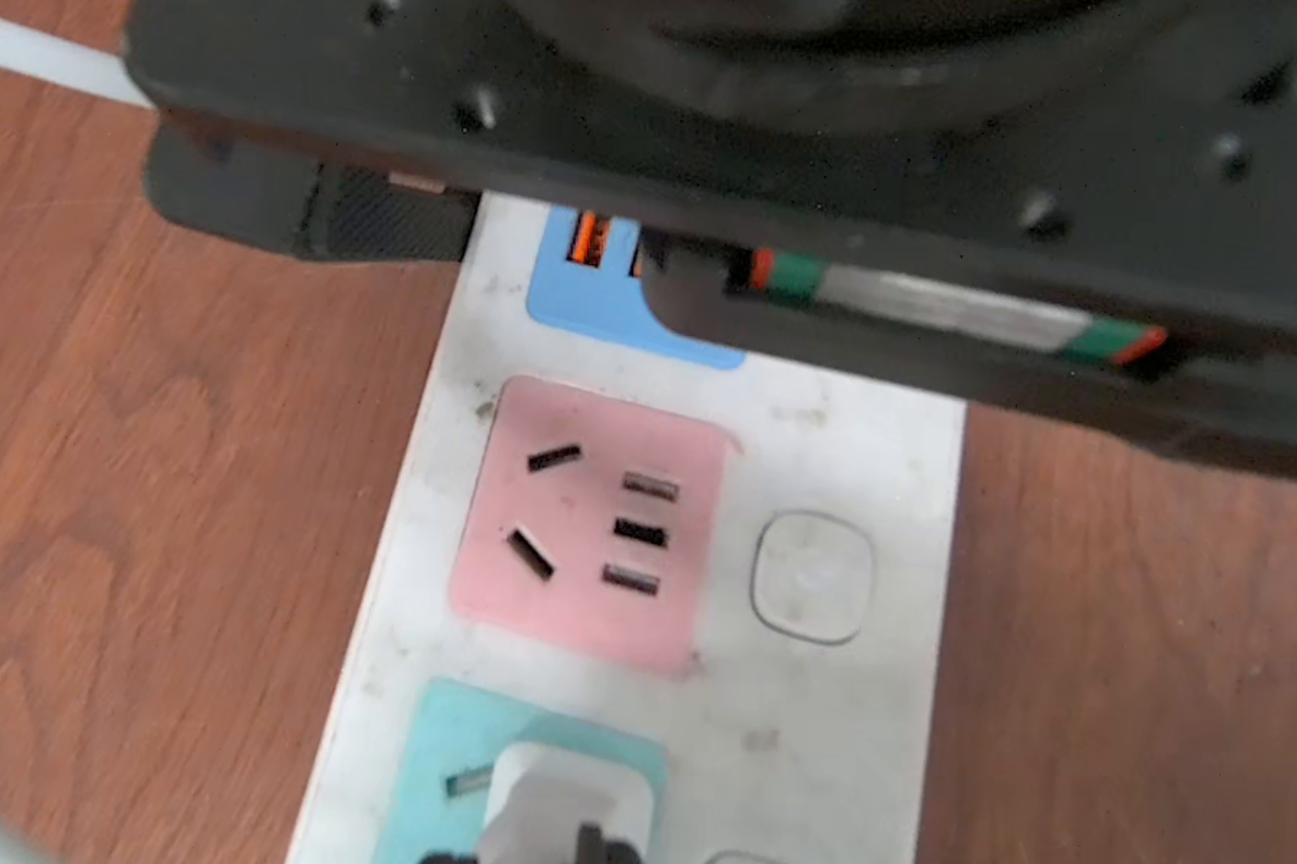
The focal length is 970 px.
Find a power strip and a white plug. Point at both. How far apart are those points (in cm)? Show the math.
Power strip: at (775, 742), depth ~ 12.9 cm
White plug: at (535, 789), depth ~ 10.6 cm
Difference across the image ~ 3.2 cm
Depth difference = 12.9 - 10.6 = 2.3 cm
Distance = sqrt(difference across the image**2 + depth difference**2) = sqrt(3.2**2 + 2.3**2) = 3.9 cm
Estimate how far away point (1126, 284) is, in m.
0.064
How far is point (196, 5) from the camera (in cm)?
7.7
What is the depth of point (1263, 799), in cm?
14.6
